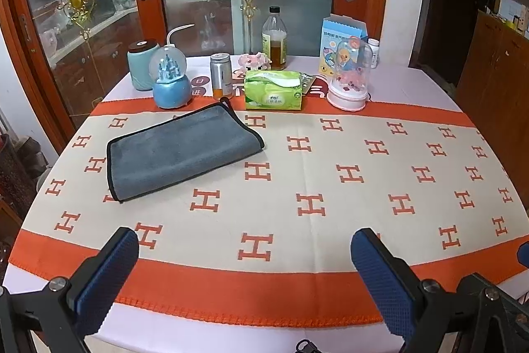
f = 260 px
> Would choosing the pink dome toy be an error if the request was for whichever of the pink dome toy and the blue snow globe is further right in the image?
no
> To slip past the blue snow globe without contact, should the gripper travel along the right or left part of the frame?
right
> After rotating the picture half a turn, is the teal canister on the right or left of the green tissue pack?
right
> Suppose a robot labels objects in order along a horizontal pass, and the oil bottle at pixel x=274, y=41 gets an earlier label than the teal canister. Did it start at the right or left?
right
